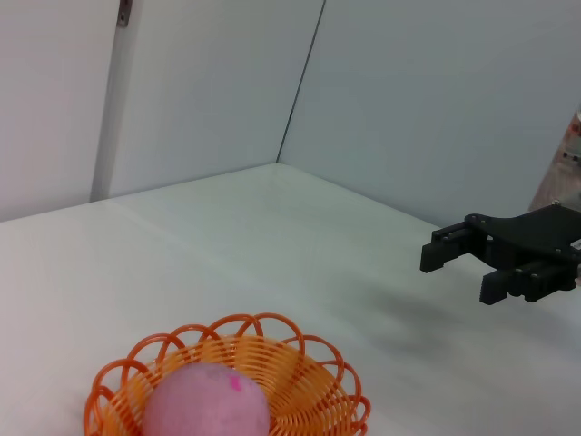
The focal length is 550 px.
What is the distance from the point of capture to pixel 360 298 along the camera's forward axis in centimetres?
54.3

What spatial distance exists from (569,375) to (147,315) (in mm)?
385

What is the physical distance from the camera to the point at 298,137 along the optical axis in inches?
36.13

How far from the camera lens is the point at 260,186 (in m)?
0.79

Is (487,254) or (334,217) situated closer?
(487,254)

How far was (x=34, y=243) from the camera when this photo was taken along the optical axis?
46.4cm

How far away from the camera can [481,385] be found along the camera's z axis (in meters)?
0.46

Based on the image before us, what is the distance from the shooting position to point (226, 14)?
0.65 m

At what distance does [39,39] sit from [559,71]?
2.068 feet

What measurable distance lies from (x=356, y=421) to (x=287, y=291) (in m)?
0.21

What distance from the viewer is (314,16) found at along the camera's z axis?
840mm

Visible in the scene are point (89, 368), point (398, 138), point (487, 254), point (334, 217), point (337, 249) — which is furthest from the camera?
point (398, 138)

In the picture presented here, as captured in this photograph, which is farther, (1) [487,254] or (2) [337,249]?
(2) [337,249]

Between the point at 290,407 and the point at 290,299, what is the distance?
164 millimetres

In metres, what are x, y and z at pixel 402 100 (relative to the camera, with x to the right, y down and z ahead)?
(0.177, -0.181, 0.832)

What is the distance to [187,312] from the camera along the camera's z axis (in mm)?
432

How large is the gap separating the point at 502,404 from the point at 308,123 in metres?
0.57

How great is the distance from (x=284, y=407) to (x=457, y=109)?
0.59 metres

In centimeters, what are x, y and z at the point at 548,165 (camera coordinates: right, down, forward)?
(36.4, -7.7, 77.0)

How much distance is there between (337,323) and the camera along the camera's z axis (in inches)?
18.96

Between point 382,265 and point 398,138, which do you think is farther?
point 398,138

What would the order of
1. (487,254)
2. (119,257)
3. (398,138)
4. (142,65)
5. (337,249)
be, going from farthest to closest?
(398,138) → (337,249) → (142,65) → (119,257) → (487,254)

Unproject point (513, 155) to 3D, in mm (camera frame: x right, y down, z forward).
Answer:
(323, -92, 787)
